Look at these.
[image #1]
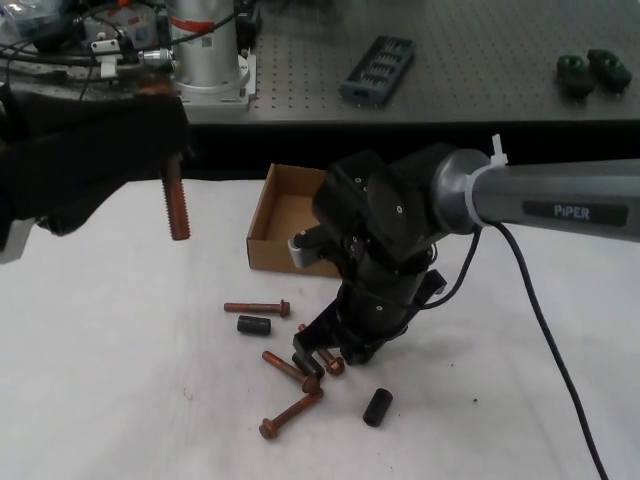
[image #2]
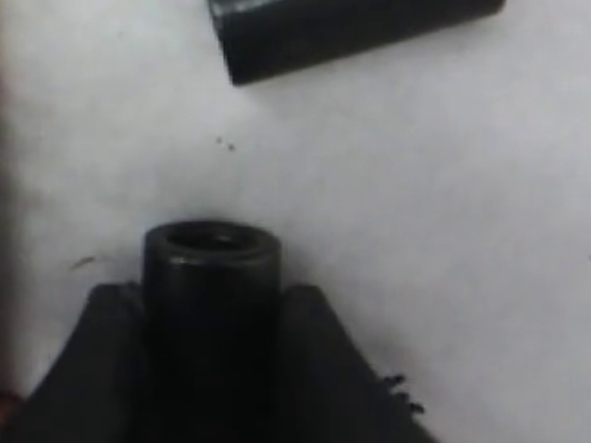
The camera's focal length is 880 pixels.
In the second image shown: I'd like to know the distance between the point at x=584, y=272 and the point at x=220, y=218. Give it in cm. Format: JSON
{"value_cm": 5.3}
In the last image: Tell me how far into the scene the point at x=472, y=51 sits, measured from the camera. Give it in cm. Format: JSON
{"value_cm": 12.4}
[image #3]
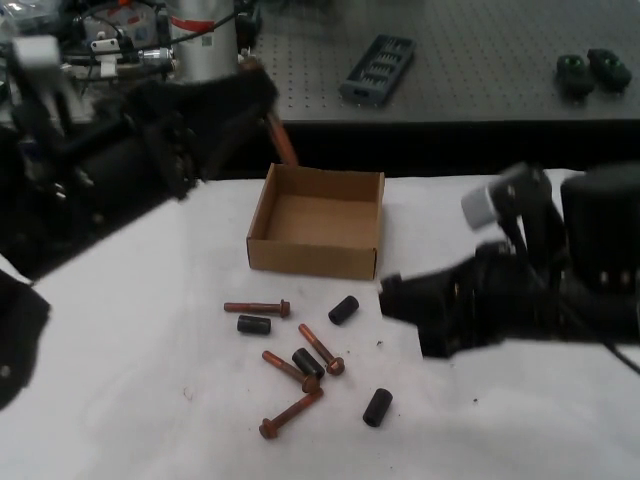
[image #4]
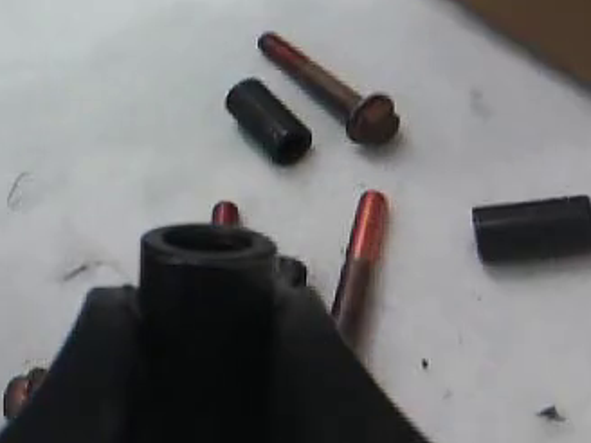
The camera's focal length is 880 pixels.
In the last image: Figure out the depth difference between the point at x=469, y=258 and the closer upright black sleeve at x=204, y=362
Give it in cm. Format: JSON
{"value_cm": 18.8}
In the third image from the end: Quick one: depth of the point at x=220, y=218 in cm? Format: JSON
{"value_cm": 12.6}
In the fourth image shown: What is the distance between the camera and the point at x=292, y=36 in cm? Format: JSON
{"value_cm": 35.8}
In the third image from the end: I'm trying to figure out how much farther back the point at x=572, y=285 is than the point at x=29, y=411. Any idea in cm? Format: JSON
{"value_cm": 5.0}
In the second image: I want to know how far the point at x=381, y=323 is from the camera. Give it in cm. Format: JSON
{"value_cm": 13.3}
